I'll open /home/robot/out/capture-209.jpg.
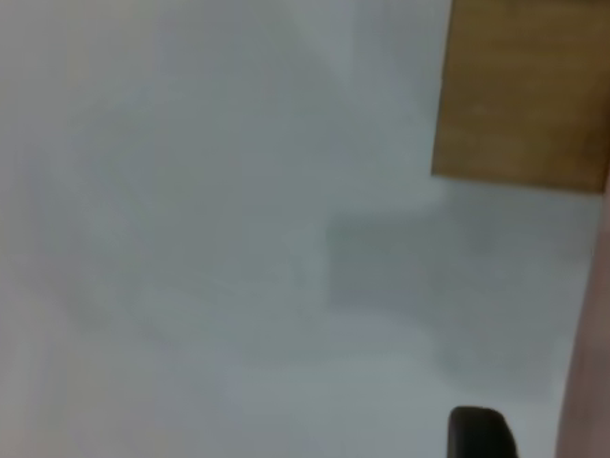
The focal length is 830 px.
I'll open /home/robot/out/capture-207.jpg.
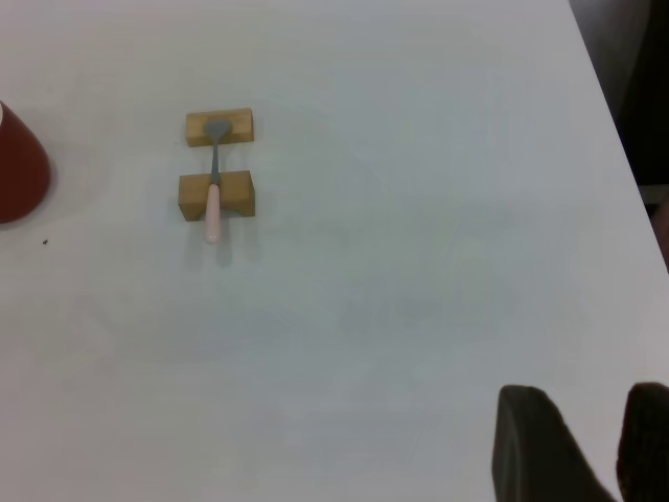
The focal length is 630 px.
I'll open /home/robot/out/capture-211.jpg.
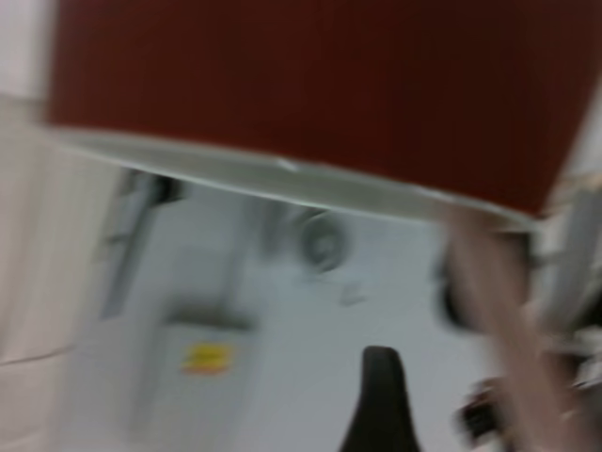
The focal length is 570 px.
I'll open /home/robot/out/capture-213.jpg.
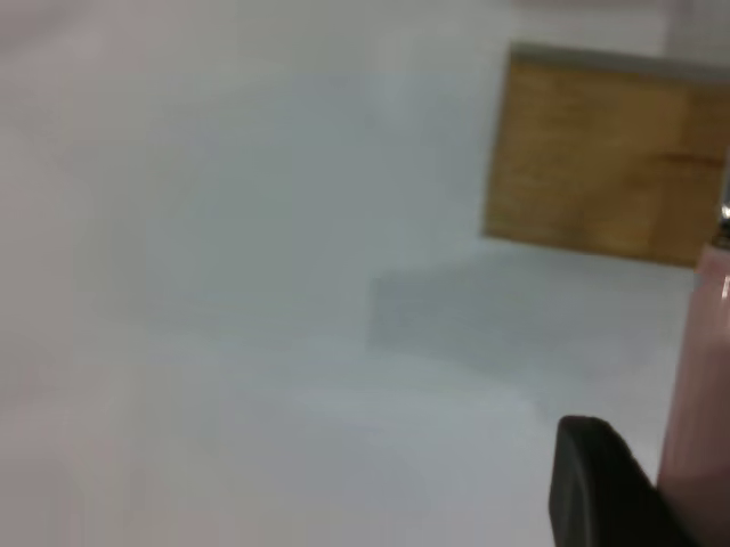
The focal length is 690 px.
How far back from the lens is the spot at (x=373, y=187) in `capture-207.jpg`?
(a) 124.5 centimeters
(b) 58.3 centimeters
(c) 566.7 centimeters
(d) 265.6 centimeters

(b)

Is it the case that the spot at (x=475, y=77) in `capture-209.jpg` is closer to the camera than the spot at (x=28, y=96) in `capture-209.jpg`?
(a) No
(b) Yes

(b)

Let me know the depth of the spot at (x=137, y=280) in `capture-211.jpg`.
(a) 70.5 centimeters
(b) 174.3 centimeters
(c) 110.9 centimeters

(b)

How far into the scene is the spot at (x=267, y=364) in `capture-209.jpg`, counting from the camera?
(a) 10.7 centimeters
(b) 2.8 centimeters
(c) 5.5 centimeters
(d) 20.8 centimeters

(d)

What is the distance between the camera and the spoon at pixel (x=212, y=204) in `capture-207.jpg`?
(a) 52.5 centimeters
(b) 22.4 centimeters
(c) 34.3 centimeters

(a)

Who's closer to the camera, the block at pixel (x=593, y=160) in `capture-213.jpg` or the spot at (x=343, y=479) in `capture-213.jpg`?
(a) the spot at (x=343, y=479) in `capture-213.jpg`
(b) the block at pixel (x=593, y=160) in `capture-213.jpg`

(b)

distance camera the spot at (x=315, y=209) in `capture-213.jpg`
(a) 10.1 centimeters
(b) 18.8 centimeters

(b)

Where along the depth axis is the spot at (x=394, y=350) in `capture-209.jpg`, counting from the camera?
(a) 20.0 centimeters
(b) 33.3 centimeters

(a)

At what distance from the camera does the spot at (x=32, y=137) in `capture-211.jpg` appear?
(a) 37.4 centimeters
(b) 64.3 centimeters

(b)

